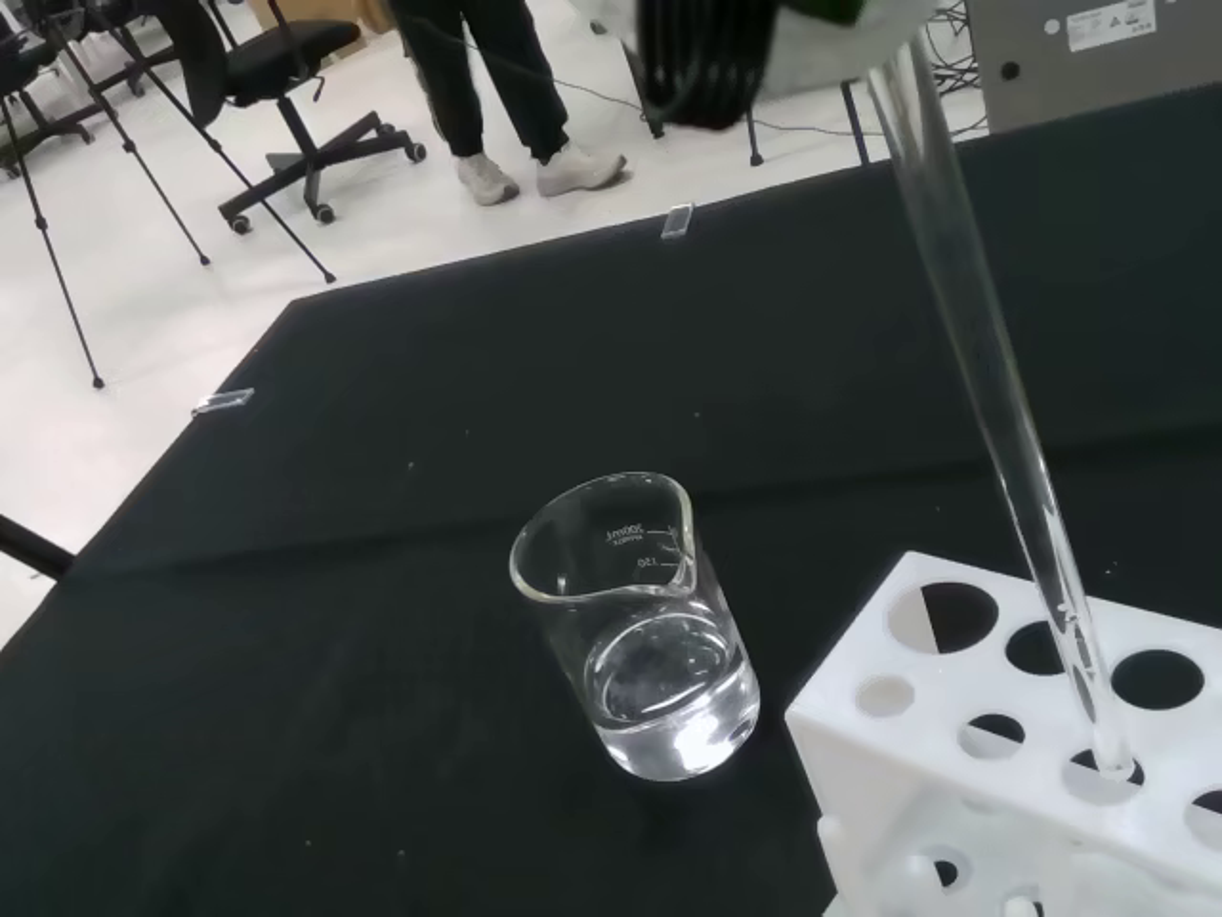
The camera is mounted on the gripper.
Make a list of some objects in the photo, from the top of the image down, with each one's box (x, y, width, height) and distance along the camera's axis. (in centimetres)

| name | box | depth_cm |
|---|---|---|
| black office chair | [147, 0, 279, 235] | 358.6 |
| gray metal box | [968, 0, 254, 132] | 209.3 |
| black office chair | [0, 17, 99, 161] | 548.6 |
| glass beaker | [510, 472, 250, 309] | 45.4 |
| black tripod | [0, 516, 74, 65] | 74.0 |
| white test tube rack | [787, 554, 435, 363] | 29.7 |

